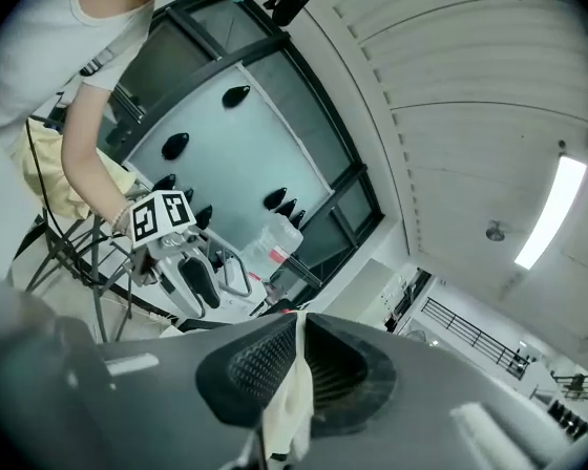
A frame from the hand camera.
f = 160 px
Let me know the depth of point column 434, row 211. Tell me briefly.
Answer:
The camera is 1.74 meters from point column 434, row 211.
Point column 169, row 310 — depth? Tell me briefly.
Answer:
I'd estimate 1.06 meters.
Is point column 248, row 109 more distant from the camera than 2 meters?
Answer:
no
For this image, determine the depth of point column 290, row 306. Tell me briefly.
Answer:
It's 0.92 meters away.
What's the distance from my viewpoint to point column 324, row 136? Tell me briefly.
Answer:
1.62 meters or so.
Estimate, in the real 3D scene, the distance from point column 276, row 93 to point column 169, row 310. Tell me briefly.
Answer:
Roughly 2.15 meters.
